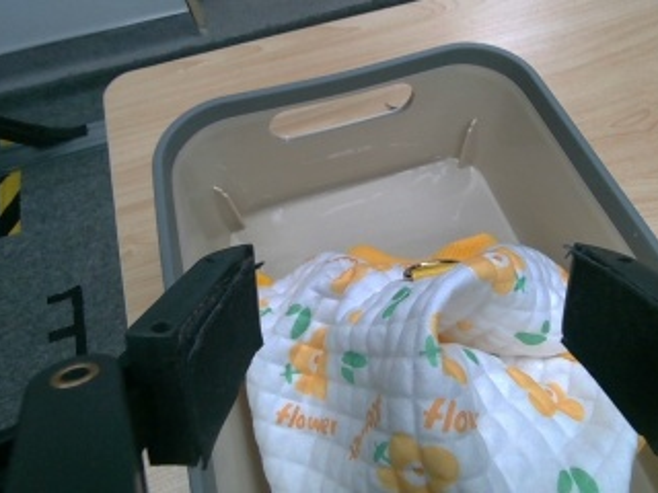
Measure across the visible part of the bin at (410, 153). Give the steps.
Real size ≈ 20.3 cm
Opposite edges: (155, 165), (599, 164)
Apparent size = √((599 - 155)² + (165 - 164)²) = 444 px
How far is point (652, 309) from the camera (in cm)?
7.3
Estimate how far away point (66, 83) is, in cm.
121.1
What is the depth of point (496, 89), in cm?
25.0
